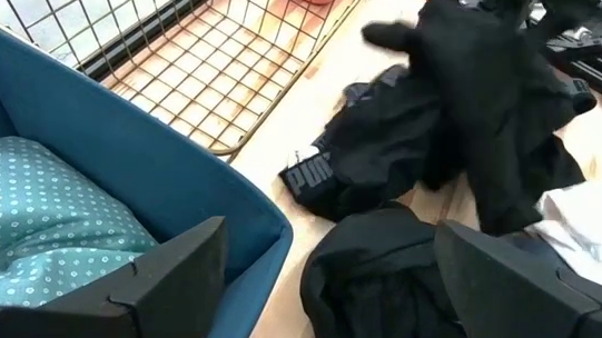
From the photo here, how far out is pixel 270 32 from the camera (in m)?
0.501

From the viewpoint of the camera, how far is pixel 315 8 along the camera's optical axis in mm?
553

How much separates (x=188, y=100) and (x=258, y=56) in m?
0.118

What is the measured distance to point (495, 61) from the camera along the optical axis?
1.061ft

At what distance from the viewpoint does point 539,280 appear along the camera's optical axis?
68 millimetres

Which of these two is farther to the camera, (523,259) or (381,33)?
(381,33)

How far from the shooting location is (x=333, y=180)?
14.53 inches

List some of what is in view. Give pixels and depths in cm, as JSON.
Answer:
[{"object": "teal dotted cloth", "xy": [31, 198], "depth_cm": 24.2}]

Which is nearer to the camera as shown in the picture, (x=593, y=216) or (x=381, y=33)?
(x=381, y=33)

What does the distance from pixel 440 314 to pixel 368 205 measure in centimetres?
11.7

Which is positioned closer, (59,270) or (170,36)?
(59,270)

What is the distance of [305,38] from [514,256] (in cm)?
48.1

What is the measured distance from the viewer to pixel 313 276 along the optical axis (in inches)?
10.82

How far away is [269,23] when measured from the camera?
50.9cm

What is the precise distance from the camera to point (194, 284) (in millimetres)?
81

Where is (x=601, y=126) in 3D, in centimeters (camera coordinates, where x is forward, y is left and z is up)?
(60.7, -50.9, 7.2)

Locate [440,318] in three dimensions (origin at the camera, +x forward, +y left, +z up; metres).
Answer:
(0.315, -0.123, -0.133)

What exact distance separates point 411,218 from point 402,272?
56 millimetres
